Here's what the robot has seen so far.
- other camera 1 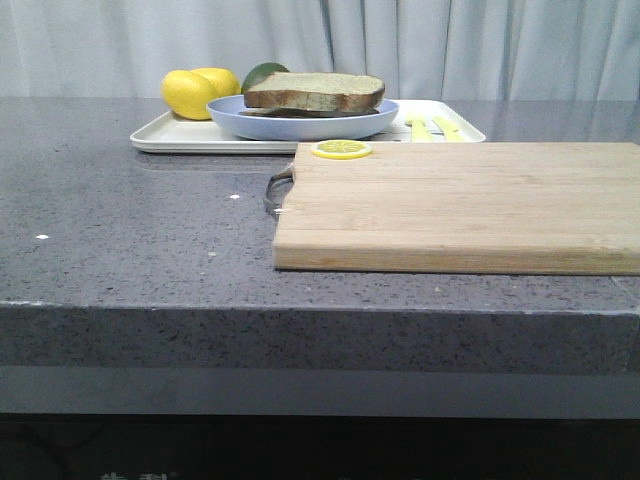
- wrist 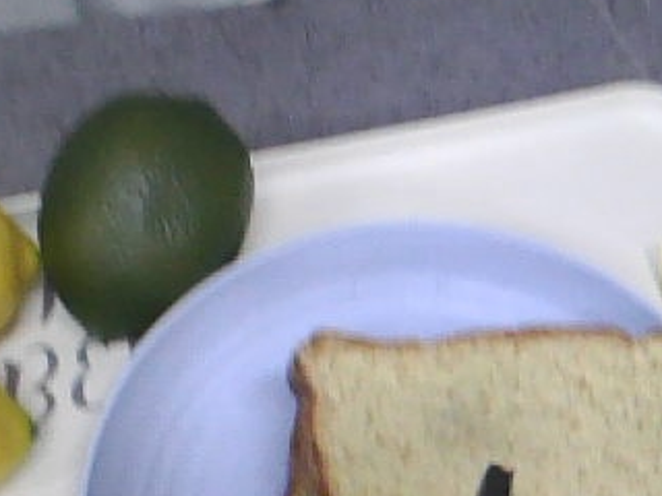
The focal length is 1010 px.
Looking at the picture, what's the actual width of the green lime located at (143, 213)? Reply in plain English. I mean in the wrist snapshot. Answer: 77 millimeters or so.
